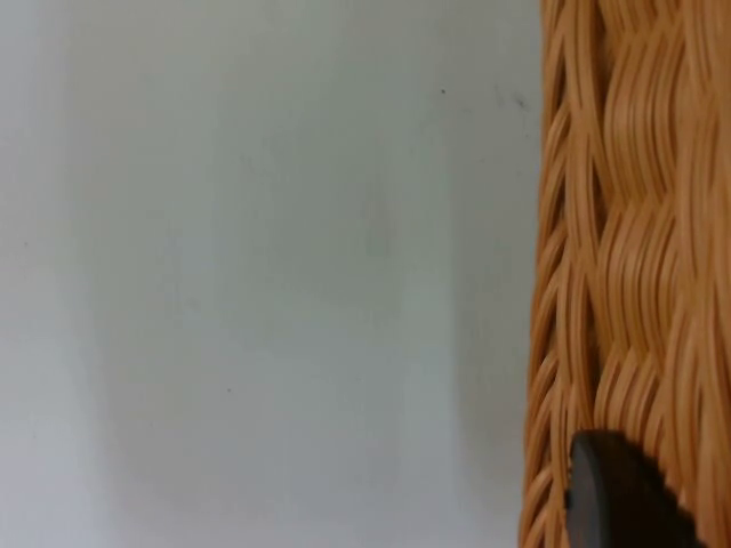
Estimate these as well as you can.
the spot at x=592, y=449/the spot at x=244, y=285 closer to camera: the spot at x=592, y=449
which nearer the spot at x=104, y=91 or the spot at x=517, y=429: the spot at x=104, y=91
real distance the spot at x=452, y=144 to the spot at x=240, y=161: 0.082 meters
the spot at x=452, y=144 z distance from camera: 0.265 meters
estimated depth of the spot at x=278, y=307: 0.241 meters
